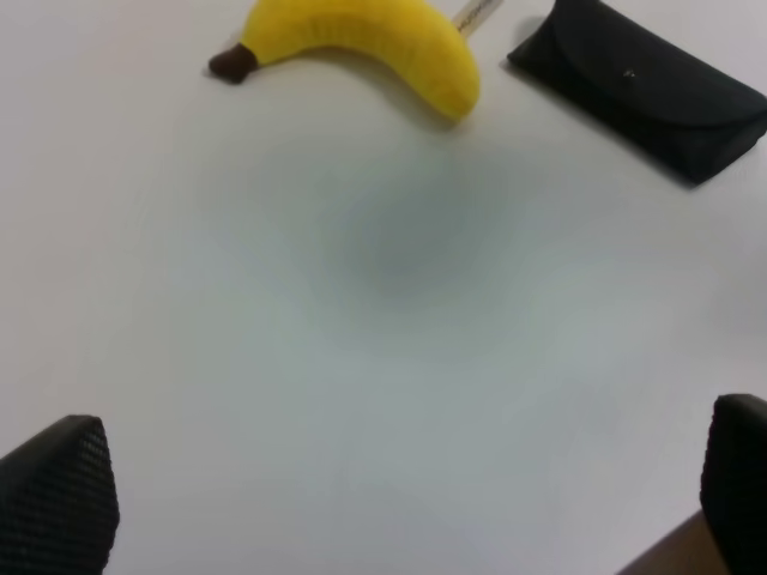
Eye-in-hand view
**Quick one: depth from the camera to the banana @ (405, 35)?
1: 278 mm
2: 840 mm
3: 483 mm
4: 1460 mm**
3

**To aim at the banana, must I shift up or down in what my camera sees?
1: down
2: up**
2

